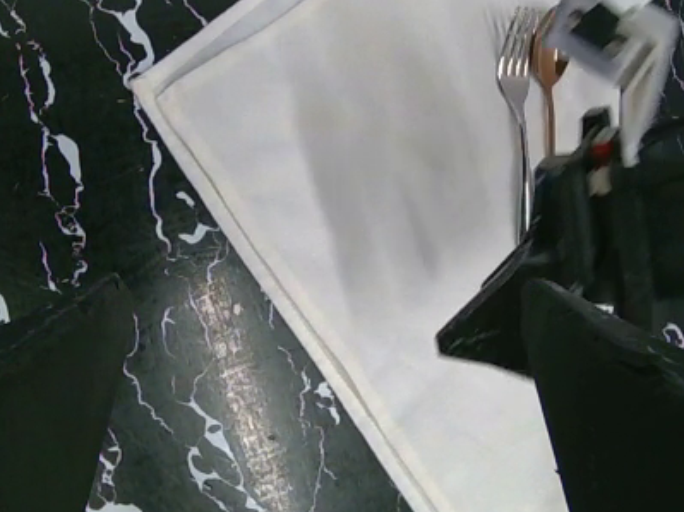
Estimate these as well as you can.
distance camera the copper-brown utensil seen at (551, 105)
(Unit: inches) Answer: 18.2 in
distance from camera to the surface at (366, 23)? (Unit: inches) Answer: 16.1 in
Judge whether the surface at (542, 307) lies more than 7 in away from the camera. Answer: No
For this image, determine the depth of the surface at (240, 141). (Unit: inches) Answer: 14.9 in
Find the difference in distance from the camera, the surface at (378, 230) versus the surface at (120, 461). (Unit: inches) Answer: 2.2 in
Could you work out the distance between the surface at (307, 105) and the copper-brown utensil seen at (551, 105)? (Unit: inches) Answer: 7.1 in
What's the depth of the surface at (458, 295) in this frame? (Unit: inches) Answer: 17.0 in
